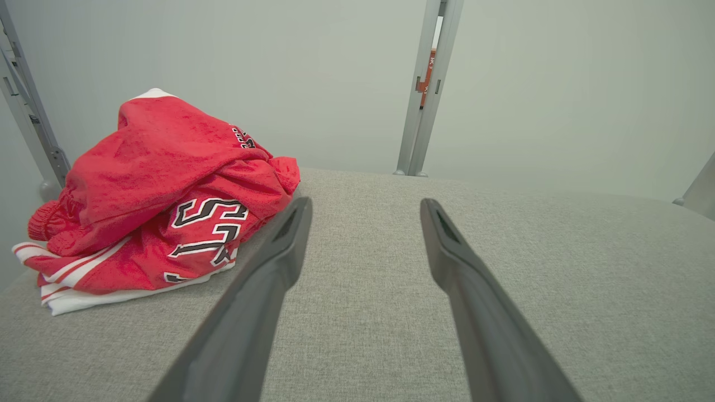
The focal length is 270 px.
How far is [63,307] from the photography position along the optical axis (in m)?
0.205

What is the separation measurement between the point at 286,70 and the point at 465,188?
499 mm

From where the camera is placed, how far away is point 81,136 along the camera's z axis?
71.8 cm

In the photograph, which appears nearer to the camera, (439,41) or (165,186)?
(165,186)

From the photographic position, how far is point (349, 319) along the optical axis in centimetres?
22.6

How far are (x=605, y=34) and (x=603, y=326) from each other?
2.438ft

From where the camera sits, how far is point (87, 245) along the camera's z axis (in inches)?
8.35

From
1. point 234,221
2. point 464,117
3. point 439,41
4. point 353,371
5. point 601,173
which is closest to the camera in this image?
point 353,371

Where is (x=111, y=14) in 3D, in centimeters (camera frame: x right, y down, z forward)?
(-55.6, -39.8, 58.3)

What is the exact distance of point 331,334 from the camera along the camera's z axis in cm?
21.4

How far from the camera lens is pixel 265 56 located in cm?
64.1

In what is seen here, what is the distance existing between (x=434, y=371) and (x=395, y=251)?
0.122 meters

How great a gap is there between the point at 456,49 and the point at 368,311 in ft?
2.118

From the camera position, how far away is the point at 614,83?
0.692 meters

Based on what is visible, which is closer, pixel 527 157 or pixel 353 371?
pixel 353 371

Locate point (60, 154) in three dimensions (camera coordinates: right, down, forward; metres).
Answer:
(-0.844, -0.102, 0.731)

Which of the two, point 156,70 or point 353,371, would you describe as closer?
point 353,371

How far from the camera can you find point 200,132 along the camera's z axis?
0.283 metres

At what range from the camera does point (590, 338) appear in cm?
22.9

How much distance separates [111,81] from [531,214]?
3.135 ft

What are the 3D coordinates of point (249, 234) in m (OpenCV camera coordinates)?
(-0.110, 0.044, 0.277)

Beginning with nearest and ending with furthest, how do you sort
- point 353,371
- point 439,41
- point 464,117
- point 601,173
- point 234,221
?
point 353,371 < point 234,221 < point 439,41 < point 464,117 < point 601,173

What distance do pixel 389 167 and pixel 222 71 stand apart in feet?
1.624
